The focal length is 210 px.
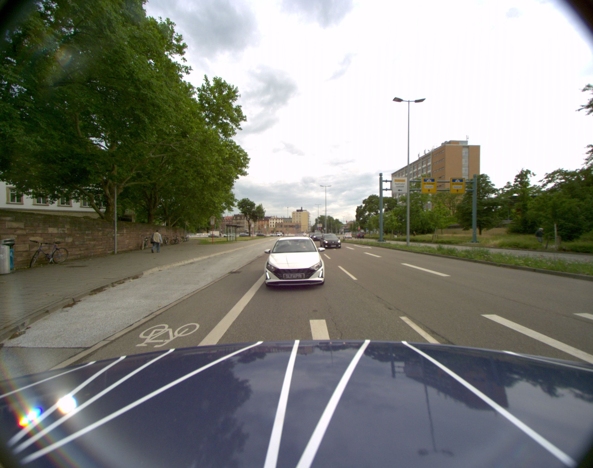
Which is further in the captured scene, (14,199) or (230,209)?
(230,209)

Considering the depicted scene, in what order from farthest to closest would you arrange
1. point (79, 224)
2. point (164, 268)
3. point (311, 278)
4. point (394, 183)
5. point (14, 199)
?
point (394, 183) → point (14, 199) → point (79, 224) → point (164, 268) → point (311, 278)

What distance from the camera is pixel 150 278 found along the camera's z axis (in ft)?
26.4

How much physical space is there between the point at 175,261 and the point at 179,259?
1.09m

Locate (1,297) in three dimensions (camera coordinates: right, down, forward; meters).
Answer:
(-7.37, 1.53, 5.19)

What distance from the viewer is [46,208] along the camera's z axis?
38.3 metres

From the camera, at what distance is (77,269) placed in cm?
869

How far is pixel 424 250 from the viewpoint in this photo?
1403 centimetres

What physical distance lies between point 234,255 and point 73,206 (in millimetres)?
45720

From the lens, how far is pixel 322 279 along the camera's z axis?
571 cm

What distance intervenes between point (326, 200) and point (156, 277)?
1694 inches

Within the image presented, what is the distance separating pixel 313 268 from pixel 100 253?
1392cm

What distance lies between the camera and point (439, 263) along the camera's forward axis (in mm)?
10045

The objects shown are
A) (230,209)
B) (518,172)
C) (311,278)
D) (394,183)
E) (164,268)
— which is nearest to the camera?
(311,278)

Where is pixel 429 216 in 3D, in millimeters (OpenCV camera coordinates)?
(18809, -2756, 29593)

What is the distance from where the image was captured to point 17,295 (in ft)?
17.7

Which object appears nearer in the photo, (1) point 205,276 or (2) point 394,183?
(1) point 205,276

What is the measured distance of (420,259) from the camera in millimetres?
11556

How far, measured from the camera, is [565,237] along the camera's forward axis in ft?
71.2

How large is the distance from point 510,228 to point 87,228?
5614cm

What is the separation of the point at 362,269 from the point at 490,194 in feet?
134

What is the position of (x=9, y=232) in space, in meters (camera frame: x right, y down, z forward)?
(-10.84, -0.15, 7.83)

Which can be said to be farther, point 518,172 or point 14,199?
point 518,172
